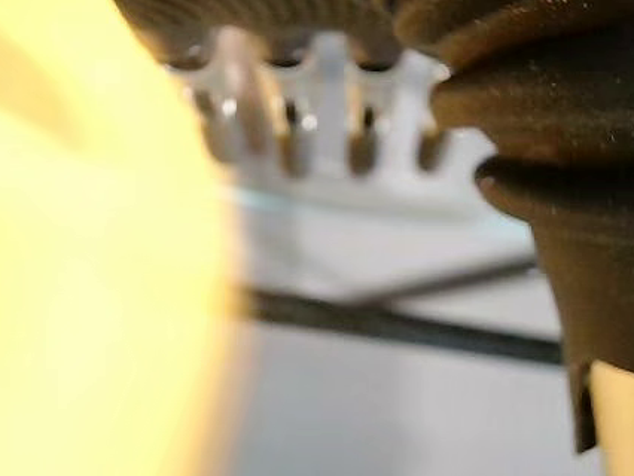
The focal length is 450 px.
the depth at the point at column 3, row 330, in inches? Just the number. 5.5
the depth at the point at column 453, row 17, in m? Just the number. 0.069
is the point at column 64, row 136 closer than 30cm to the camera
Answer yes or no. Yes.
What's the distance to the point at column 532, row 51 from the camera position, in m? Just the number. 0.064
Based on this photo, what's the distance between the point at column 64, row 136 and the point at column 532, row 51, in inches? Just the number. 6.6
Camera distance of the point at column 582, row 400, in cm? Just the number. 9.2
